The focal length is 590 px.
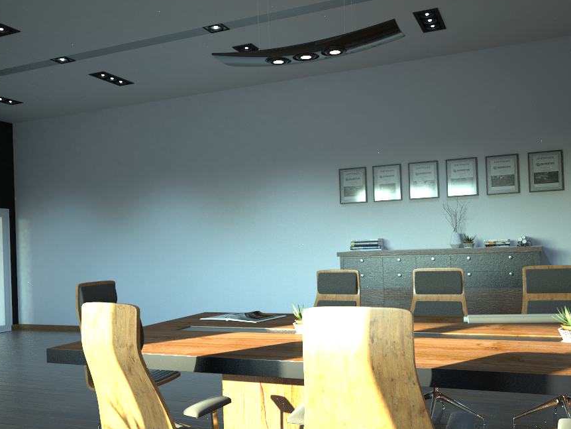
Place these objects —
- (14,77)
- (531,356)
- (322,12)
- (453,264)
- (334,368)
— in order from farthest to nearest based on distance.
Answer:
(14,77), (453,264), (322,12), (531,356), (334,368)

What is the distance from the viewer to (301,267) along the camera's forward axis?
27.4ft

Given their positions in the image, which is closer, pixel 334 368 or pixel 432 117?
pixel 334 368

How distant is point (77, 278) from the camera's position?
32.6ft

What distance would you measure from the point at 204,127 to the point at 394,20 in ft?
19.6

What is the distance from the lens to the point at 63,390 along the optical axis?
5.66 meters

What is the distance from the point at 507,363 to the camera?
256 centimetres

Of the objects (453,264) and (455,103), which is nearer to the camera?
(453,264)

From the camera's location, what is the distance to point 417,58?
25.5 feet

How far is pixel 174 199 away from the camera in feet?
30.2

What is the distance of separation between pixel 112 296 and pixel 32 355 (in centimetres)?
398

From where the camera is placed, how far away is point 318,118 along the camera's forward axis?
832cm

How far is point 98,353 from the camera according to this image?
8.39 ft

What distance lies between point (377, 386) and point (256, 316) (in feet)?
8.02

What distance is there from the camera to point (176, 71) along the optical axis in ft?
25.9

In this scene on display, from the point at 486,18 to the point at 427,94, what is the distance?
1.43 metres

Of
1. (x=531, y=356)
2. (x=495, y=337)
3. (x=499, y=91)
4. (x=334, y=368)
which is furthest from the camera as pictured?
(x=499, y=91)

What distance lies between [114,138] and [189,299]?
9.71 ft

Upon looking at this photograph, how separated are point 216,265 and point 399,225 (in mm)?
2841

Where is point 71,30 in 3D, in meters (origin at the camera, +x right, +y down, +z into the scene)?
(-2.29, -1.96, 6.31)

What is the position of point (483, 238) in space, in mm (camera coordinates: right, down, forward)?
(2483, 302, 7405)

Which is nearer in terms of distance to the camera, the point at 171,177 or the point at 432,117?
the point at 432,117

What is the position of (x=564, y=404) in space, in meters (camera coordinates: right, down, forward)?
(1.93, 1.31, 4.04)
